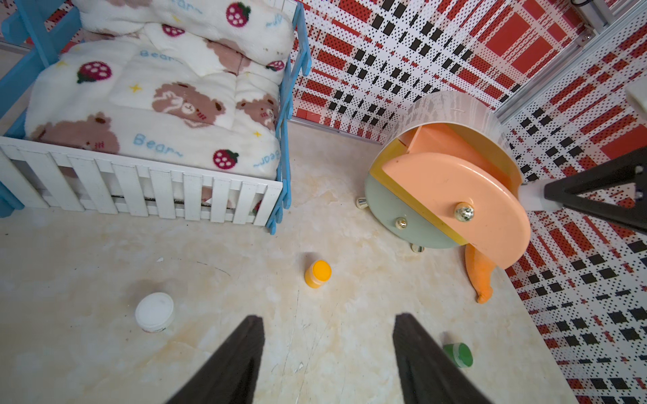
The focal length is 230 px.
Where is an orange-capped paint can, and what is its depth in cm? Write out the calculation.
Pixel: (320, 271)
Opposite edges: (307, 284), (328, 264)
Span in pixels = √((328 - 307)² + (284 - 264)²) = 29 px
Real span ≈ 4.3 cm
Depth = focal length · real span / span in pixels = 230 · 4.3 / 29 = 34.1 cm
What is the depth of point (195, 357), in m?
0.259
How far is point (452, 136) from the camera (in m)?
0.360
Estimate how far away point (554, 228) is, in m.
0.591
